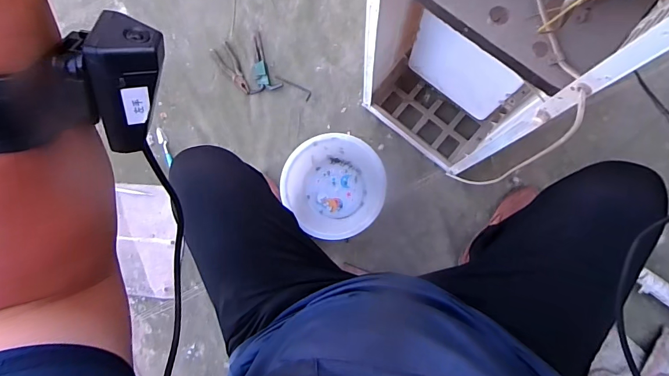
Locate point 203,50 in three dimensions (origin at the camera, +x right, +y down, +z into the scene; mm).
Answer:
(-372, -390, 1057)

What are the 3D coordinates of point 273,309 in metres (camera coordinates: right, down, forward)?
(-0.078, 0.156, 0.478)

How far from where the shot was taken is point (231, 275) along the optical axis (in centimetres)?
50.0

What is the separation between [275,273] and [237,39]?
79.2 cm

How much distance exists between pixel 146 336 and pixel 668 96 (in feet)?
4.817

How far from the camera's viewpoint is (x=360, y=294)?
46.3 centimetres

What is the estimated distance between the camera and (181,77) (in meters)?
1.049

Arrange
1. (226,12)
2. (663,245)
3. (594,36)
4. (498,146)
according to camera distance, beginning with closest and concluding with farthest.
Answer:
(594,36) → (498,146) → (663,245) → (226,12)

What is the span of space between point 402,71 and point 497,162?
324 mm

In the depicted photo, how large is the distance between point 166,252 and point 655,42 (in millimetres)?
1067

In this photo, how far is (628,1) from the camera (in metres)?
0.334

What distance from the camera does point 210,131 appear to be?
1036 mm

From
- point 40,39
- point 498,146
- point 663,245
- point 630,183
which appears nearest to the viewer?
point 40,39

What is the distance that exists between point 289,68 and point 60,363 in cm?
91.7

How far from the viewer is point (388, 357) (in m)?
0.336

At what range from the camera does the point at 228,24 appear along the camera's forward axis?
3.526 feet

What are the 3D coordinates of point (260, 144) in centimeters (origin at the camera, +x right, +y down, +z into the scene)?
(-20.1, -11.8, 101.6)

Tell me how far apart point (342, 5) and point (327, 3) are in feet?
0.147

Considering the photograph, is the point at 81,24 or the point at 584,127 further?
the point at 81,24

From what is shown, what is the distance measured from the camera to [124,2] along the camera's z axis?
1.085 metres

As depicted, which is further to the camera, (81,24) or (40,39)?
(81,24)

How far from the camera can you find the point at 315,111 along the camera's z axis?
100.2 cm

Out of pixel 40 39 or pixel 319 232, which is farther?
pixel 319 232
